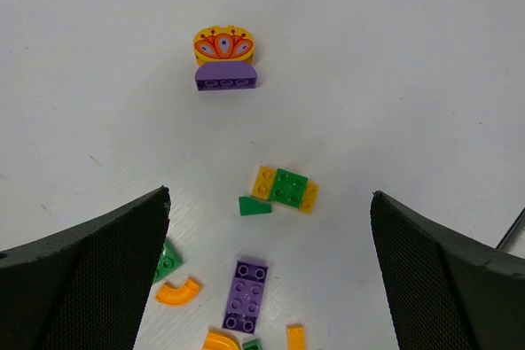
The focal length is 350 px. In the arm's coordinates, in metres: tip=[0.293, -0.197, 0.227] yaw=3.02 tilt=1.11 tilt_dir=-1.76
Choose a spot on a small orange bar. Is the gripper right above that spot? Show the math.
Small orange bar: pixel (296, 342)
Going straight down, the gripper lands at: (251, 218)
Error right in the image ≈ 0.049 m
Error up in the image ≈ -0.120 m
Image right, in the arm's axes = (cos(yaw), sin(yaw)) = (cos(3.02), sin(3.02)) = (-0.993, 0.121)
Image up, in the arm's axes = (-sin(yaw), cos(yaw)) = (-0.121, -0.993)
Move = error right · image right + error up · image up = 0.049 · (-0.993, 0.121) + (-0.120) · (-0.121, -0.993) = (-0.034, 0.125) m
Goal = tip + move = (0.293, -0.197) + (-0.034, 0.125) = (0.259, -0.072) m
Length of the move = √((-0.034)² + 0.125²) = 0.130 m
Lined up (within 0.02 m)? 0.130 ≥ 0.02, so no
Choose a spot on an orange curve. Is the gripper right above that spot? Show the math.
Orange curve: pixel (177, 291)
Going straight down, the gripper lands at: (251, 218)
Error right in the image ≈ -0.068 m
Error up in the image ≈ -0.071 m
Image right, in the arm's axes = (cos(yaw), sin(yaw)) = (cos(3.02), sin(3.02)) = (-0.993, 0.121)
Image up, in the arm's axes = (-sin(yaw), cos(yaw)) = (-0.121, -0.993)
Move = error right · image right + error up · image up = -0.068 · (-0.993, 0.121) + (-0.071) · (-0.121, -0.993) = (0.076, 0.062) m
Goal = tip + move = (0.293, -0.197) + (0.076, 0.062) = (0.369, -0.135) m
Length of the move = √(0.076² + 0.062²) = 0.098 m
Lined up (within 0.02 m)? 0.098 ≥ 0.02, so no
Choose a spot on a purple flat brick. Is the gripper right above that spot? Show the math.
Purple flat brick: pixel (245, 294)
Going straight down, the gripper lands at: (251, 218)
Error right in the image ≈ -0.003 m
Error up in the image ≈ -0.073 m
Image right, in the arm's axes = (cos(yaw), sin(yaw)) = (cos(3.02), sin(3.02)) = (-0.993, 0.121)
Image up, in the arm's axes = (-sin(yaw), cos(yaw)) = (-0.121, -0.993)
Move = error right · image right + error up · image up = -0.003 · (-0.993, 0.121) + (-0.073) · (-0.121, -0.993) = (0.012, 0.072) m
Goal = tip + move = (0.293, -0.197) + (0.012, 0.072) = (0.305, -0.125) m
Length of the move = √(0.012² + 0.072²) = 0.073 m
Lined up (within 0.02 m)? 0.073 ≥ 0.02, so no
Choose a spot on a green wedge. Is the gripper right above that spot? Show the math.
Green wedge: pixel (254, 206)
Going straight down, the gripper lands at: (251, 218)
Error right in the image ≈ 0.003 m
Error up in the image ≈ 0.011 m
Image right, in the arm's axes = (cos(yaw), sin(yaw)) = (cos(3.02), sin(3.02)) = (-0.993, 0.121)
Image up, in the arm's axes = (-sin(yaw), cos(yaw)) = (-0.121, -0.993)
Move = error right · image right + error up · image up = 0.003 · (-0.993, 0.121) + 0.011 · (-0.121, -0.993) = (-0.004, -0.011) m
Goal = tip + move = (0.293, -0.197) + (-0.004, -0.011) = (0.289, -0.208) m
Length of the move = √((-0.004)² + (-0.011)²) = 0.012 m
Lined up (within 0.02 m)? 0.012 < 0.02, so yes
